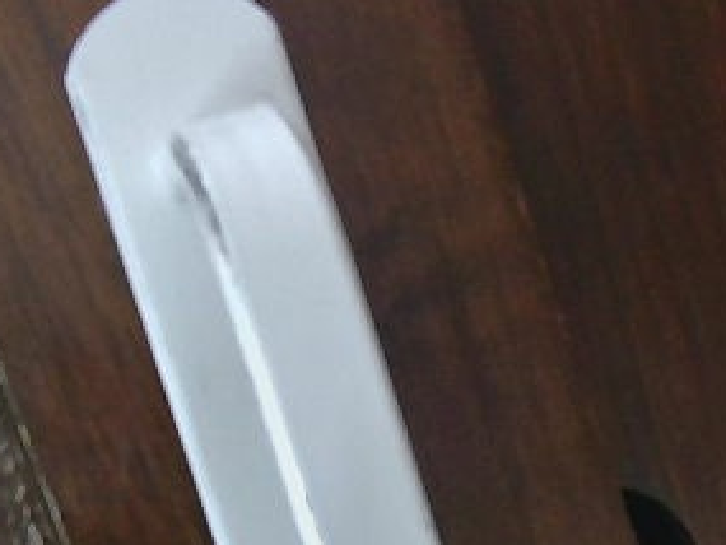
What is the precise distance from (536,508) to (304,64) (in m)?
0.083

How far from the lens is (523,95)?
0.203 m

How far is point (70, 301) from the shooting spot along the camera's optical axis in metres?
0.186

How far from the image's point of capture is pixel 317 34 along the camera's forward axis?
0.642ft

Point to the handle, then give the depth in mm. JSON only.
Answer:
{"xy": [312, 457], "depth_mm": 141}

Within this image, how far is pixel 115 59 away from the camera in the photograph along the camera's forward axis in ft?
0.543

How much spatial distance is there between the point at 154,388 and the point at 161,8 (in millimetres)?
58

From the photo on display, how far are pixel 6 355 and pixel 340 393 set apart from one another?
0.066m

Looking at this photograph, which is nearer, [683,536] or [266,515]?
[266,515]

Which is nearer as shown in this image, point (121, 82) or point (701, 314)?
point (121, 82)

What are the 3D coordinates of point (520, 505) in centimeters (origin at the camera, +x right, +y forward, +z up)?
(2.7, 19.9, -3.9)

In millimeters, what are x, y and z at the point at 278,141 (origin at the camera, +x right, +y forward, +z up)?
(-10, 151, 16)

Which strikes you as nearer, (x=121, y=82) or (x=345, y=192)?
(x=121, y=82)

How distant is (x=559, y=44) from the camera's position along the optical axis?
204 mm

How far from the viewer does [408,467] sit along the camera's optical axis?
143 millimetres

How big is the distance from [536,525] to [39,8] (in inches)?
4.54

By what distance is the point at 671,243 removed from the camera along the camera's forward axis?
0.206 metres

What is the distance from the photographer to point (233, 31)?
170 millimetres
